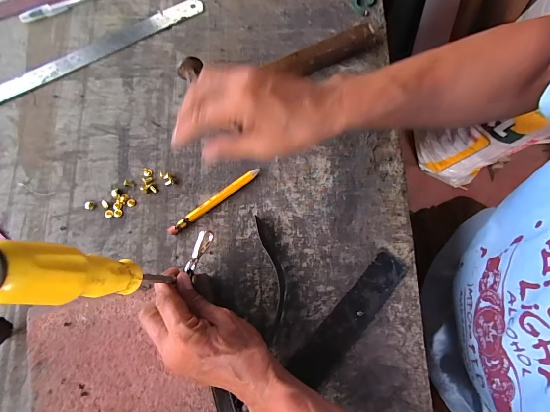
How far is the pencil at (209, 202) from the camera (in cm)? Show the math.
Edge pixels: (169, 233), (259, 169)
Real span across the line of sight ≈ 12.6 cm
Span in pixels = √((259 − 169)² + (233 − 169)²) = 110 px
Focal length ≈ 330 px
Distance = focal length × real span ÷ span in pixels = 330 × 12.6 ÷ 110 = 37.8 cm
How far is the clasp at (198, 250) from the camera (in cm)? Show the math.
Edge pixels: (208, 231), (187, 274)
Real span across the line of sight ≈ 4.9 cm
Span in pixels = √((208 − 187)² + (274 − 231)²) = 48 px
Distance = focal length × real span ÷ span in pixels = 330 × 4.9 ÷ 48 = 33.7 cm
